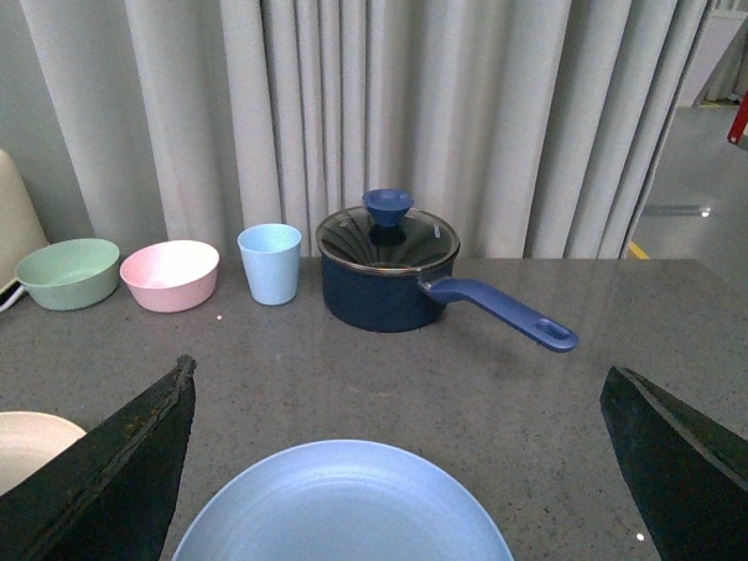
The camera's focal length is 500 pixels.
Q: lateral offset of the beige plate at column 0, row 446 from the end effector's fingertips.
Answer: Left: 29.7cm.
How much further along its pointing direction must the tool tip go to reach the level of the beige plate at column 0, row 446?
Answer: 19.7cm.
